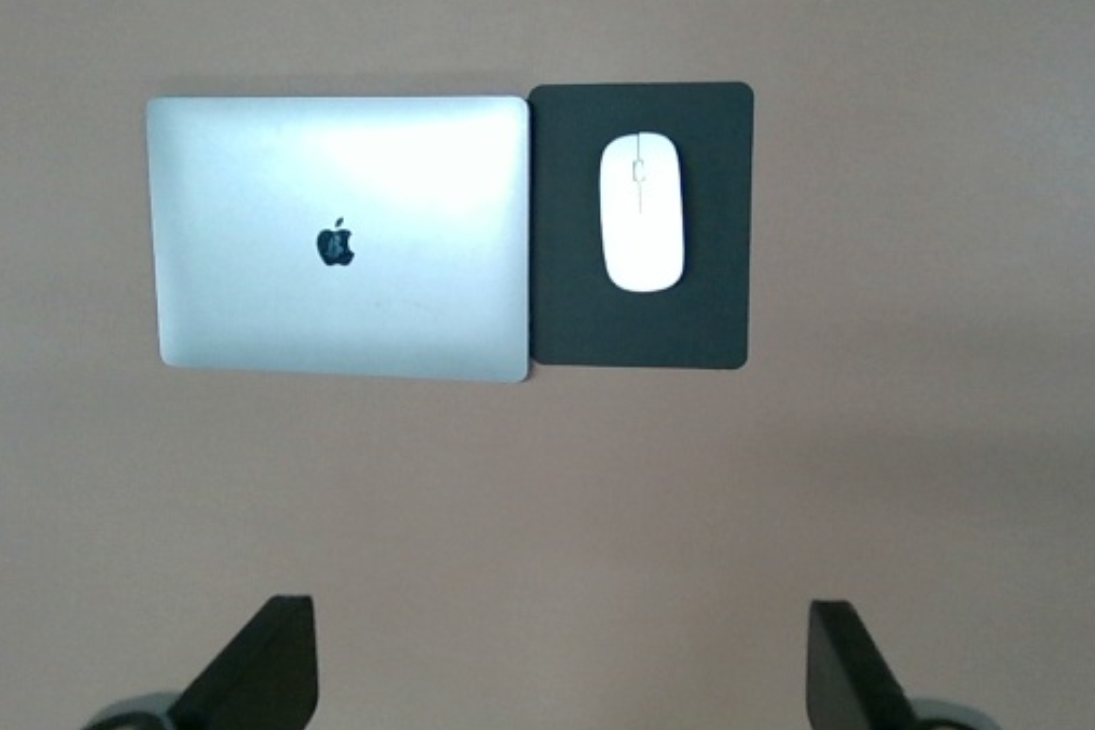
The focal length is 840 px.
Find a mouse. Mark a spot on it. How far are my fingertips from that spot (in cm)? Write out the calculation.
Where the fingertips would meet: pixel (561, 643), depth ~ 16.4 cm
Mouse: pixel (642, 210), depth ~ 60.0 cm
Forward = object depth - fingertip depth = 60.0 - 16.4 = 43.6 cm
Right of the fingertips ~ 3.1 cm
Down from the fingertips ~ -14.5 cm
Total distance = sqrt(forward**2 + right**2 + down**2) = sqrt(43.6**2 + 3.1**2 + (-14.5)**2) = 46.1 cm
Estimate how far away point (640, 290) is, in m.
0.613
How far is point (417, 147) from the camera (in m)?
0.618
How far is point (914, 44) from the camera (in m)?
0.577
